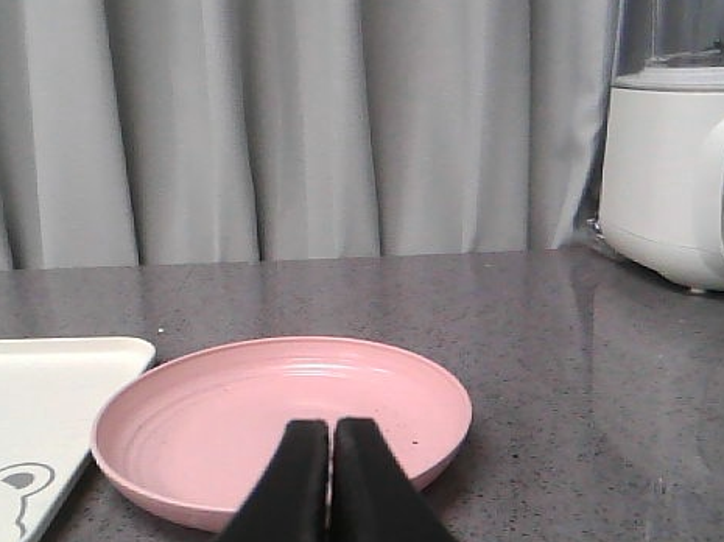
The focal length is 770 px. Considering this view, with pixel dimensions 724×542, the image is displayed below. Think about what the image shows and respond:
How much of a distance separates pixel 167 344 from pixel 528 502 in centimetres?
31.7

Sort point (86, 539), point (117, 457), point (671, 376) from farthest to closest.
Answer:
1. point (671, 376)
2. point (117, 457)
3. point (86, 539)

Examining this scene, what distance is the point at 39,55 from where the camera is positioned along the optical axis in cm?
74.8

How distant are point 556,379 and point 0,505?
0.335 m

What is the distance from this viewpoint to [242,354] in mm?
498

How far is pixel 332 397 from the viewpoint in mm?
467

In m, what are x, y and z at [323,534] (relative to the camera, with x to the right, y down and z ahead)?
(-0.005, 0.031, 0.090)

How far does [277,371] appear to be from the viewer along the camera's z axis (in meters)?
0.494

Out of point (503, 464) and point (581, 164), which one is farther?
point (581, 164)

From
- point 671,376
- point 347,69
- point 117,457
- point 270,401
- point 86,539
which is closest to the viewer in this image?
point 86,539

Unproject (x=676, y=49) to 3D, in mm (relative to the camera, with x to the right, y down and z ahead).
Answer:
(291, -206, 735)

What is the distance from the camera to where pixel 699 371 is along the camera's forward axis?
513mm

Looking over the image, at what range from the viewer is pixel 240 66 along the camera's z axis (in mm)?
765

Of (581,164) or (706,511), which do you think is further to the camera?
(581,164)

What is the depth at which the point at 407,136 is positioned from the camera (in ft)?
2.656

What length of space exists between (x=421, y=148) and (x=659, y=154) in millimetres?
248

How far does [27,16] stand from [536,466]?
2.082 feet

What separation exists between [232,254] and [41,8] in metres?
0.300

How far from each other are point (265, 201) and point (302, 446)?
2.380ft

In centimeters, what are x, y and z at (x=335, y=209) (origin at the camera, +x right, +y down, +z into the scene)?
(-2.8, -6.4, 81.0)

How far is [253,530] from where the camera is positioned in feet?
0.271

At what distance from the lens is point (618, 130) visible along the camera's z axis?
2.324ft

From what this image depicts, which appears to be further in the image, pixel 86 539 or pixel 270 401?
pixel 270 401
